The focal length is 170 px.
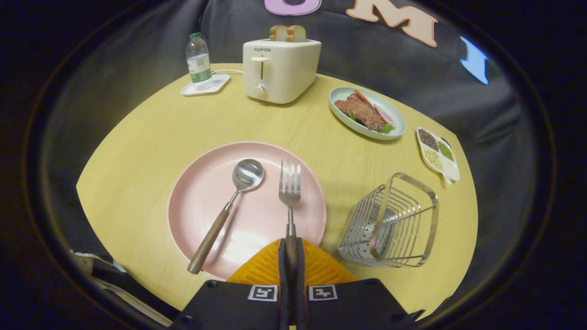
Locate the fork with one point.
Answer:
(289,189)

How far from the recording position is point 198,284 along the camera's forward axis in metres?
0.139

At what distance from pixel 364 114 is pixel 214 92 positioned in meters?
0.399

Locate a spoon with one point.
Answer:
(228, 209)

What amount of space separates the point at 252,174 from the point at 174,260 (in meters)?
0.198

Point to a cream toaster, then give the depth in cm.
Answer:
(279, 69), 27.2 cm

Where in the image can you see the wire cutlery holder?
(391, 222)

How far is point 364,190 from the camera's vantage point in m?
0.248

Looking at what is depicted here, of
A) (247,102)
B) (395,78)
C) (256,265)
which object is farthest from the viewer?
(395,78)

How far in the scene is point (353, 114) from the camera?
317 millimetres

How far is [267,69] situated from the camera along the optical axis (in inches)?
10.86

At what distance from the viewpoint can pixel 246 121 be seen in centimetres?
32.3

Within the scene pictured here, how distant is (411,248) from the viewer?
18.2 centimetres

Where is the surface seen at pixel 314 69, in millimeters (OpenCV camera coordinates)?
(56, -299, 382)

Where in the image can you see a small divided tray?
(438,153)

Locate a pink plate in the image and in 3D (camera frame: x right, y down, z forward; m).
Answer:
[203, 189], at (-0.132, 0.039, 0.217)

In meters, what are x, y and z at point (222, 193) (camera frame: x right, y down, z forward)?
(-0.102, 0.045, 0.219)

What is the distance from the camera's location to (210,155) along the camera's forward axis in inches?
8.97

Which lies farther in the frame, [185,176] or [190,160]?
[190,160]

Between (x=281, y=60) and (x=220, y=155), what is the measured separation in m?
0.227

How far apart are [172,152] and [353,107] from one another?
387 millimetres

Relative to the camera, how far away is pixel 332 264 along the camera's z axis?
9.0cm

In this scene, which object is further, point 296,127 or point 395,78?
point 395,78
